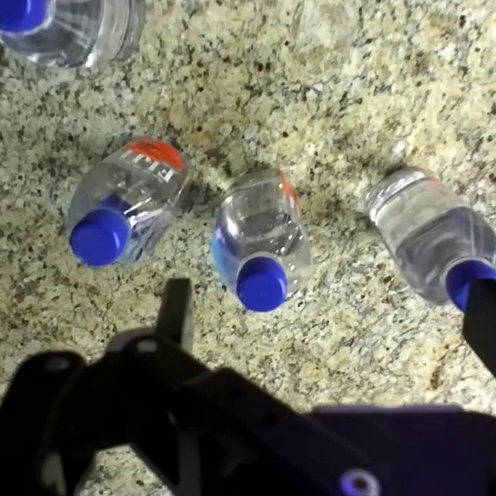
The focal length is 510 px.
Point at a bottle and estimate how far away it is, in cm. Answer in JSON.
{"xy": [145, 186], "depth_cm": 32.9}
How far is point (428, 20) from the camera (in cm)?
40.1
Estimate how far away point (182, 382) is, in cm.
9.8
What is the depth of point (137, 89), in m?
0.431
